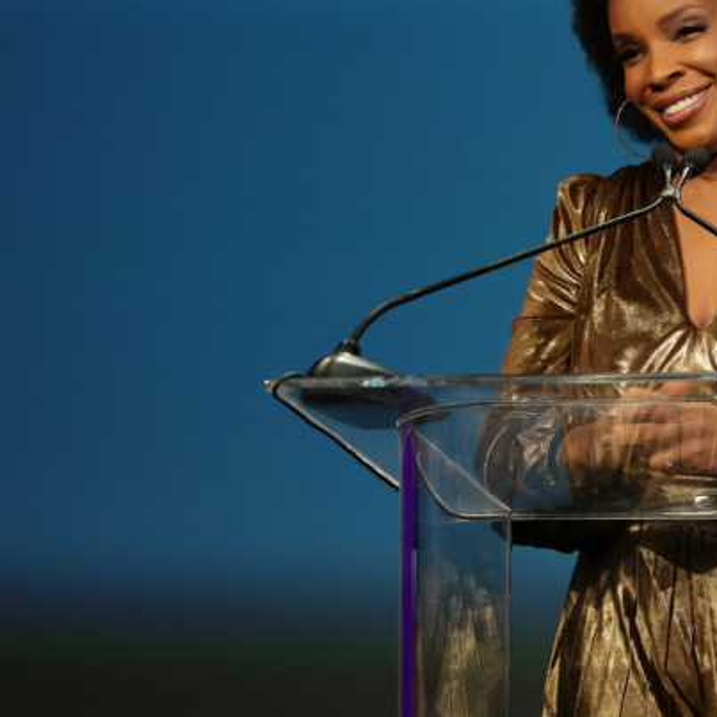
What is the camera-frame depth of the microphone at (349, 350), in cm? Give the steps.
Opposite edges: (329, 376), (678, 154)
Physical size across the view ~ 38.8 cm
Size in pixels = sqrt((678 - 329)**2 + (376 - 154)**2) = 414 px
Focal length ~ 10310 px
Depth = focal length * physical size / size in pixels = 10310 * 38.8 / 414 = 966.3 cm
